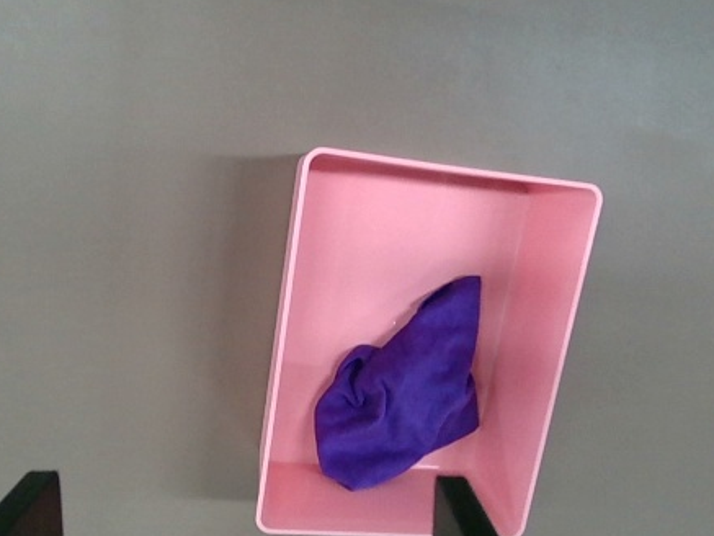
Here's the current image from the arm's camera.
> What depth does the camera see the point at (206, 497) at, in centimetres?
Around 61.6 cm
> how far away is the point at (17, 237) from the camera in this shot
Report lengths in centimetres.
Around 52.0 cm
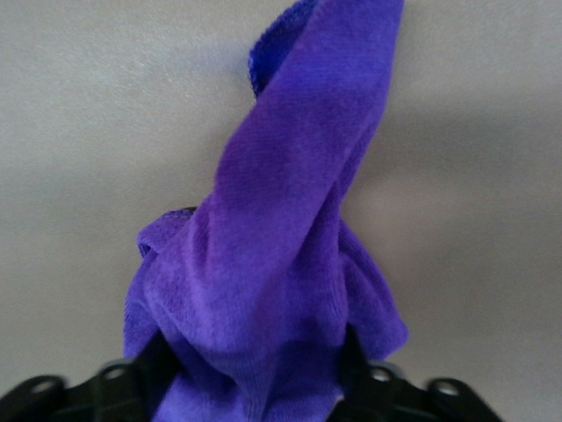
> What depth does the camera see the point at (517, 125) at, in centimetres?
Around 13.7 cm
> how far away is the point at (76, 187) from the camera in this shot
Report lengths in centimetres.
Around 15.6 cm
